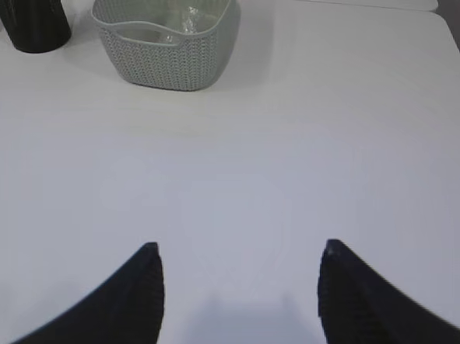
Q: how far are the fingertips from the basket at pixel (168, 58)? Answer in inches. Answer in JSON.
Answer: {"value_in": 14.3}
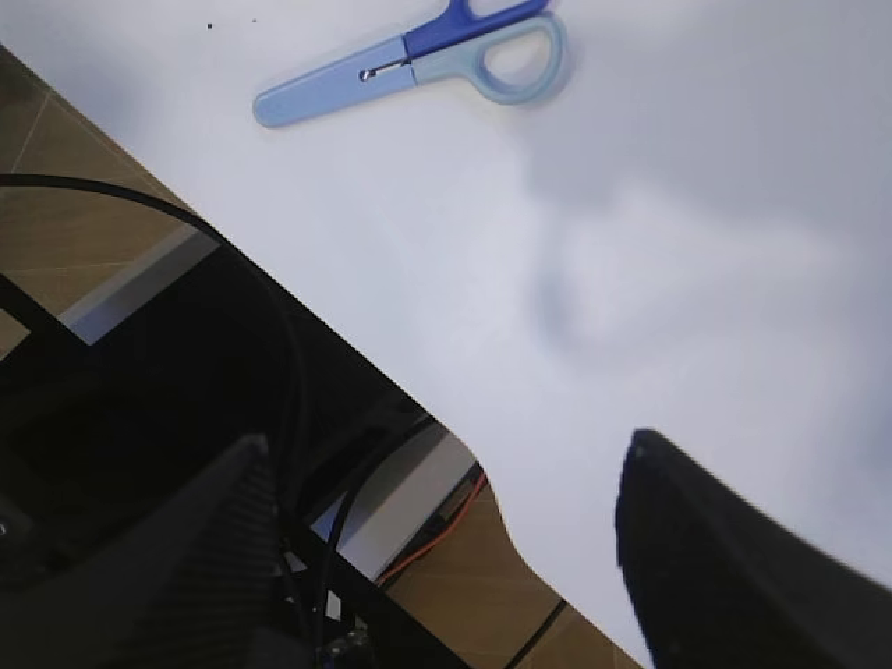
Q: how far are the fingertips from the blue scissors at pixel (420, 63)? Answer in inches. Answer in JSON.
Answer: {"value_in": 6.8}
